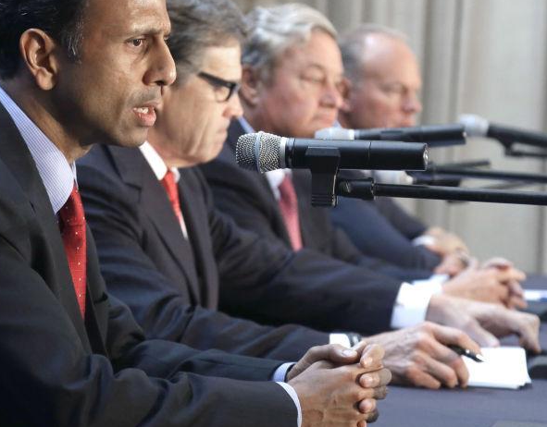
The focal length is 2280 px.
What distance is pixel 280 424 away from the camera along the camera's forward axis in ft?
11.1

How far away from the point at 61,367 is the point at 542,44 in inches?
342

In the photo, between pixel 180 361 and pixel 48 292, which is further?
pixel 180 361

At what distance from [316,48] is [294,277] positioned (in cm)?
163

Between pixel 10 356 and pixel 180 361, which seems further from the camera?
pixel 180 361

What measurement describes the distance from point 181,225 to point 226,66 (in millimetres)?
453

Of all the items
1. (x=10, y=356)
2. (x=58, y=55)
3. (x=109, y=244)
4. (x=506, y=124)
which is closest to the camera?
(x=10, y=356)

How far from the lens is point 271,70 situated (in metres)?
7.65

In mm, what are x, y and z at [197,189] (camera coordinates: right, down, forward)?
(-201, -62, 6017)

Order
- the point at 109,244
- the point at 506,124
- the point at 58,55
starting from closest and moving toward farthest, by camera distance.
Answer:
the point at 58,55 < the point at 109,244 < the point at 506,124

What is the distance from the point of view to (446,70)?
1145 cm

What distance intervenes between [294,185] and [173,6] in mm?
2311

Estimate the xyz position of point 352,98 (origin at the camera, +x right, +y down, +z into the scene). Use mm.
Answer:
(332, -487, 9610)

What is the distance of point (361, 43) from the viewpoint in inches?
381

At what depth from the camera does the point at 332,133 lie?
4.48 metres

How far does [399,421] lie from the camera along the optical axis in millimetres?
3822

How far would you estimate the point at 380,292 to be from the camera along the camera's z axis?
235 inches

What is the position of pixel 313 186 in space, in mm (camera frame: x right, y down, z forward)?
(57, -39, 3260)

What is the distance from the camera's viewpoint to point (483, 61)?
11678 mm

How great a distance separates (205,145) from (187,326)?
96cm

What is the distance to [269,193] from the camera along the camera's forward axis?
23.1 feet

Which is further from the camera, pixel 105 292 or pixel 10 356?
pixel 105 292

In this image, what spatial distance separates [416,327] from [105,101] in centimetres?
103
